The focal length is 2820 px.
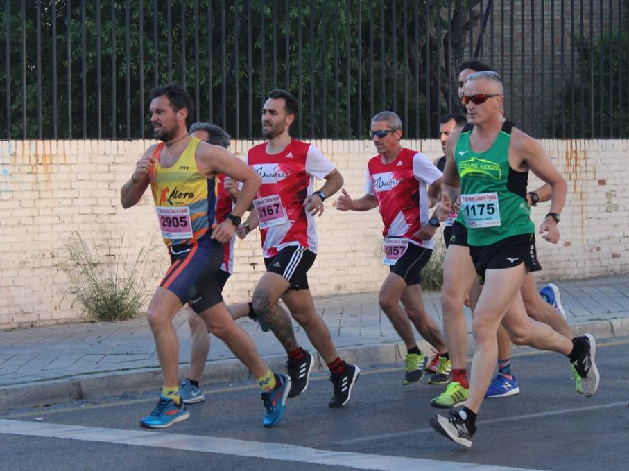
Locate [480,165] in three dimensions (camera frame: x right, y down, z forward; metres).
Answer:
(0.93, -0.39, 15.82)

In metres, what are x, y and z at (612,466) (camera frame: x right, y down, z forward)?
(1.46, 1.13, 13.79)

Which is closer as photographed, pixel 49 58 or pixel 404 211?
pixel 404 211

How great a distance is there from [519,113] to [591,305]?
5234 millimetres

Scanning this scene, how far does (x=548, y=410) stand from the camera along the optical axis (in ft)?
57.8

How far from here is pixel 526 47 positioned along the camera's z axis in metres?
33.6

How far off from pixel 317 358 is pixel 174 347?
20.3 ft

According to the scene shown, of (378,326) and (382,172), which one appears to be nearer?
(382,172)

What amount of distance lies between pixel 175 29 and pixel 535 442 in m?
13.1

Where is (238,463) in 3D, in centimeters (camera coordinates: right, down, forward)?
(-39, 116, 1440)

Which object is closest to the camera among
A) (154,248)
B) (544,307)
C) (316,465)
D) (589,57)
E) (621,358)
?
(316,465)

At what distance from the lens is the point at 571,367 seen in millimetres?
18408

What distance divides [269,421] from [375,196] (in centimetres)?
410

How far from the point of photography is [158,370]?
20668 millimetres

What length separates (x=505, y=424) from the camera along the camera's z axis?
654 inches

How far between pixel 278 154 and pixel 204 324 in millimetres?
1292

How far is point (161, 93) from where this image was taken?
1670 cm

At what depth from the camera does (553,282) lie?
3391 centimetres

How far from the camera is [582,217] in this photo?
35.0 metres

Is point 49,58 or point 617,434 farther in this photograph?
point 49,58

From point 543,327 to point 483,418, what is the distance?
66cm

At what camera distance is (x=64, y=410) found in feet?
61.5

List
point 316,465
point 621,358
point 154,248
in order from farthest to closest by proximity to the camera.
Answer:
point 154,248 → point 621,358 → point 316,465
